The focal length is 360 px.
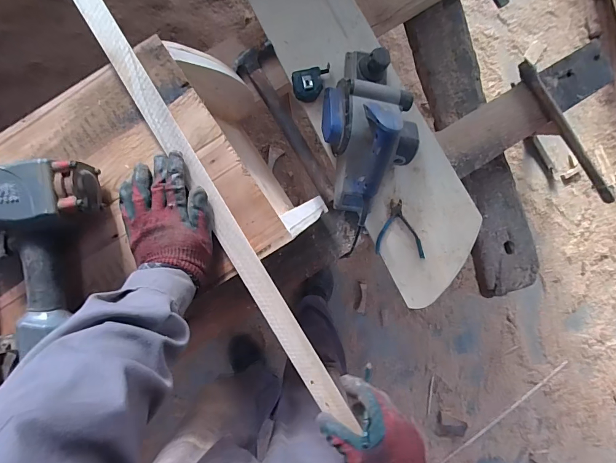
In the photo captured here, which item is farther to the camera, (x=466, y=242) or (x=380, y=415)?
(x=466, y=242)

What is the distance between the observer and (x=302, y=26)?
802 mm

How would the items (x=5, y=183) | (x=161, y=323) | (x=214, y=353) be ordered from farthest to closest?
(x=214, y=353)
(x=5, y=183)
(x=161, y=323)

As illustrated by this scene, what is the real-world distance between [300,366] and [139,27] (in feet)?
4.067

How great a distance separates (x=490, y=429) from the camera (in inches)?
52.34

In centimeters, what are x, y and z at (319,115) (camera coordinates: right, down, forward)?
(2.4, -24.7, 77.8)

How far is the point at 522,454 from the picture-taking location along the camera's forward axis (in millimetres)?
1346

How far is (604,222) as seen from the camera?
1430 mm

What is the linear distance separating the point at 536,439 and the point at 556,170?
1018 mm

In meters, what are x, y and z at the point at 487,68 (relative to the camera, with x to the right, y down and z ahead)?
(0.706, -0.641, 1.436)

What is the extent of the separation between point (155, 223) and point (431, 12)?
0.858 m

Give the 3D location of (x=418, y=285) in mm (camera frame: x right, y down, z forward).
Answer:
(236, 114, 773)

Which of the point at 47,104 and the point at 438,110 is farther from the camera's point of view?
the point at 438,110

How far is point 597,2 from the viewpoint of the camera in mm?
1443

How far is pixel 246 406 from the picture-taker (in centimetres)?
83.9

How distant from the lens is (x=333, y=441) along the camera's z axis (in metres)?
0.444

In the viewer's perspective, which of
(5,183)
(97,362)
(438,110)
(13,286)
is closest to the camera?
(97,362)

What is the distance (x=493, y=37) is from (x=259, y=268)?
147.7cm

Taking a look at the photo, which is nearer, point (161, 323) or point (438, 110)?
point (161, 323)

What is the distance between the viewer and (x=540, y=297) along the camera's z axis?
54.64 inches

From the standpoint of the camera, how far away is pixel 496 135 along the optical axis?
82.8 cm

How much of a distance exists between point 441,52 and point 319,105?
36.3 centimetres

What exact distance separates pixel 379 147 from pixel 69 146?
474mm
